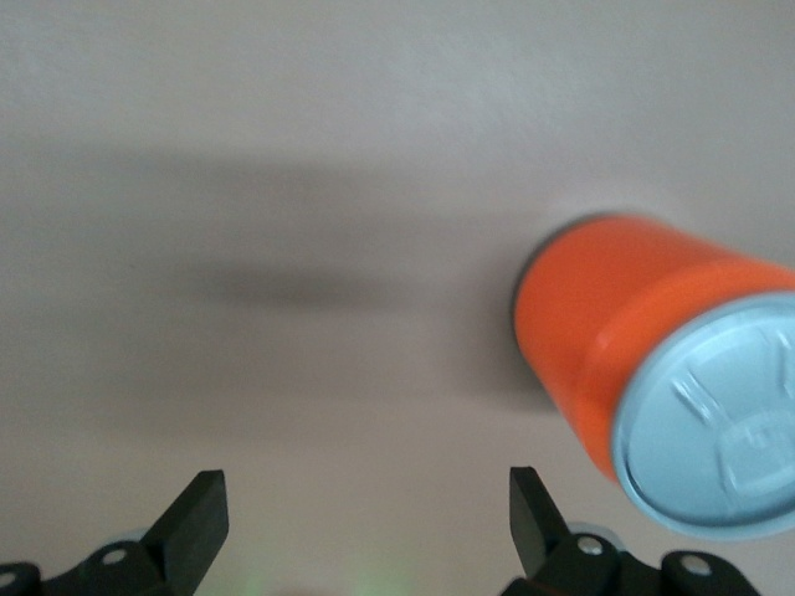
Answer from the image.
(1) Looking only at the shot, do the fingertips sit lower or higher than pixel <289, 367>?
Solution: Lower.
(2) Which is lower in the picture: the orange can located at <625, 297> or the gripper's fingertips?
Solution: The gripper's fingertips.
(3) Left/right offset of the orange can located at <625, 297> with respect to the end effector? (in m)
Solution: 0.152 metres to the right.
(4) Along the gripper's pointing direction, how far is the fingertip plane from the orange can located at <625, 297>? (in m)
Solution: 0.139 metres.
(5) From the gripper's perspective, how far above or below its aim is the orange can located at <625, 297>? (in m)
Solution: 0.045 metres up.
